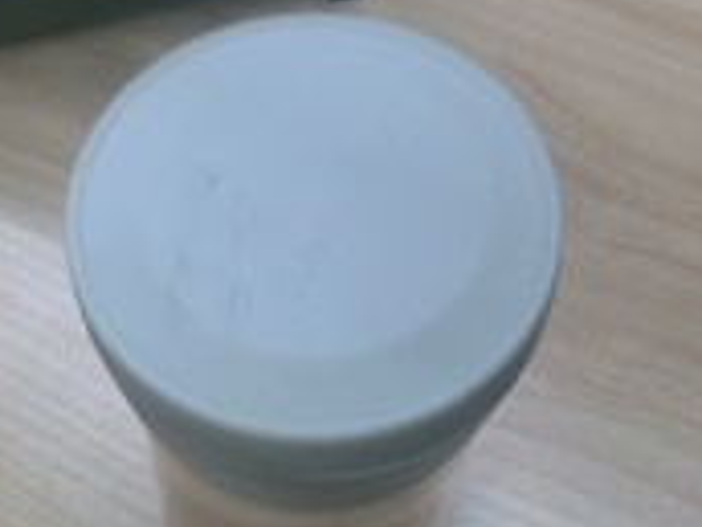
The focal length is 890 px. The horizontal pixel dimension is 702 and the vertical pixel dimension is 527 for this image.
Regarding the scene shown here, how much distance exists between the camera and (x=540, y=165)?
97 mm

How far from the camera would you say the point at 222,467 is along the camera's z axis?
9.3 cm

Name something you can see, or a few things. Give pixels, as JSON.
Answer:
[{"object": "clear jar", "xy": [316, 357]}]

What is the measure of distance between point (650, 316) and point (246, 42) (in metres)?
0.161

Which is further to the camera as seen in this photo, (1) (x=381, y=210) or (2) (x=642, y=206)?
(2) (x=642, y=206)

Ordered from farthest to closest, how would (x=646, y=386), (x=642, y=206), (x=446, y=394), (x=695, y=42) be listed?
1. (x=695, y=42)
2. (x=642, y=206)
3. (x=646, y=386)
4. (x=446, y=394)

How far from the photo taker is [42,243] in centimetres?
23.2

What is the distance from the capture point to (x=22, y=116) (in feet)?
0.825

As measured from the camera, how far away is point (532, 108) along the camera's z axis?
26.3cm

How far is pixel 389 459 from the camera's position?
8.8cm

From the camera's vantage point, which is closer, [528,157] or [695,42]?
[528,157]

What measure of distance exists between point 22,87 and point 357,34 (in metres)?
0.182

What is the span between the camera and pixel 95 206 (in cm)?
9.3

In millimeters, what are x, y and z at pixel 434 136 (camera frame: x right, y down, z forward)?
(9, -14, 99)

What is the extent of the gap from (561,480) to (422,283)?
0.136 m

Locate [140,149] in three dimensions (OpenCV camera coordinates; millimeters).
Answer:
(-23, -13, 97)

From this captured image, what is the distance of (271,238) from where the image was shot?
9.3cm
